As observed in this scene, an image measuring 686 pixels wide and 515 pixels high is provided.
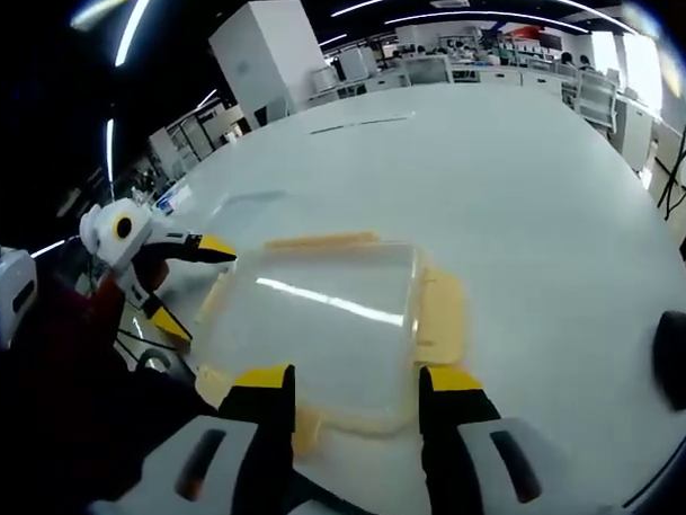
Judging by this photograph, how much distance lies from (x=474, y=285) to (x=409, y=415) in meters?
0.097

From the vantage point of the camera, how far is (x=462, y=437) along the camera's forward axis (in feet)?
0.157

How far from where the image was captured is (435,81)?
5.392 ft

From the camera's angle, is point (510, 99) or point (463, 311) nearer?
point (463, 311)

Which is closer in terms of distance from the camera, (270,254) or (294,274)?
(294,274)

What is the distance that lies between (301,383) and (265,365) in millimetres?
38

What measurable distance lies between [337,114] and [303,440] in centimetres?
87.1

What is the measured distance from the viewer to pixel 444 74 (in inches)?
60.57

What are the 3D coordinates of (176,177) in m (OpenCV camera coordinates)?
(-4.407, -2.123, 4.869)

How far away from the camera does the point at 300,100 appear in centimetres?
270.6

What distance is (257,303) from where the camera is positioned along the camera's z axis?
0.688 ft

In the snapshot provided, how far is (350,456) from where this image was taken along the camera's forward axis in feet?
0.326

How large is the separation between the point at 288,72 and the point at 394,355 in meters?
3.536

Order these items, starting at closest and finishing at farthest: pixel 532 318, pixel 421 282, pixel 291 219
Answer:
pixel 532 318
pixel 421 282
pixel 291 219

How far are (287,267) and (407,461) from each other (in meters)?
0.190

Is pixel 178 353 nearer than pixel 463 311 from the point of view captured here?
No

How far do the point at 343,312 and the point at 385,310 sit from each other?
0.104 feet

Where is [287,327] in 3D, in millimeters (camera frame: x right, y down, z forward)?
(-44, 55, 180)

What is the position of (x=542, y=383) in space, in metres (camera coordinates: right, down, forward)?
(0.112, 0.071, 0.084)

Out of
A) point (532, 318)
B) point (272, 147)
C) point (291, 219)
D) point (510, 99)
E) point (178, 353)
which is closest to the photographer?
point (532, 318)

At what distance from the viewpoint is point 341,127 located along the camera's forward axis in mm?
554

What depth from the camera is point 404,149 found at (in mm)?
334

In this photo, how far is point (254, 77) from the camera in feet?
8.112
